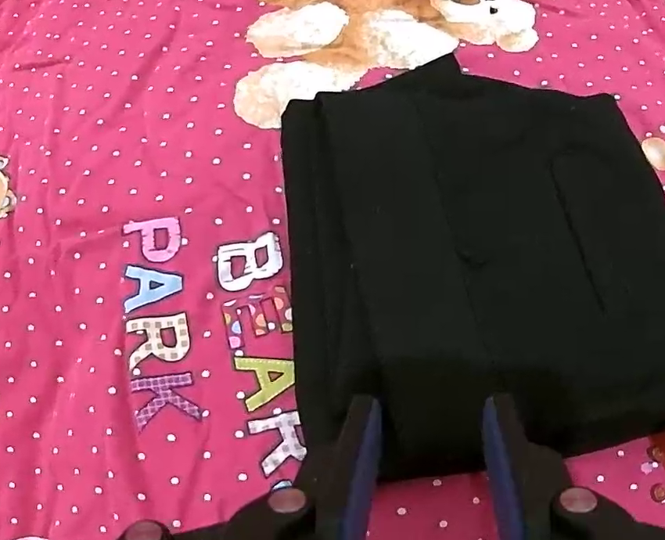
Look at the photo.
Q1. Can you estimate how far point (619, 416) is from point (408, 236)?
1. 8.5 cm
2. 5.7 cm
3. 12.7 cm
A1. 3.

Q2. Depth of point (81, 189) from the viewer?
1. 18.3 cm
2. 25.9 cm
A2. 2.

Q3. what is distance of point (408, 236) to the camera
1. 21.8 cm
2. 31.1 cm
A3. 1.

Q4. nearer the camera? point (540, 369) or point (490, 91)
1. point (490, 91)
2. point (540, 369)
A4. 2.

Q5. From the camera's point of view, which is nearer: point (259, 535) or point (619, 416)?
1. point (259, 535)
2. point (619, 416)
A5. 1.

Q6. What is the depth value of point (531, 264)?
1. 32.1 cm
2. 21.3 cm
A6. 2.

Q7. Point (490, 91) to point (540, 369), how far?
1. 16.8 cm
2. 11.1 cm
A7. 1.

